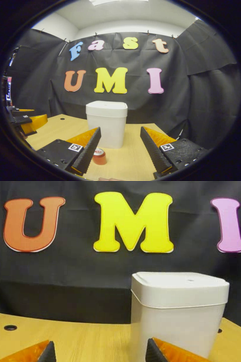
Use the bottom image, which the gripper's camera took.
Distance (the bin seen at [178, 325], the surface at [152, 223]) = 22.4 in
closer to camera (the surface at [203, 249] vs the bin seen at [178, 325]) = the bin seen at [178, 325]
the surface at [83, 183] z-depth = 29.0 in
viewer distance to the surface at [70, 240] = 29.4 in
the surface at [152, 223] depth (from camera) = 30.6 in
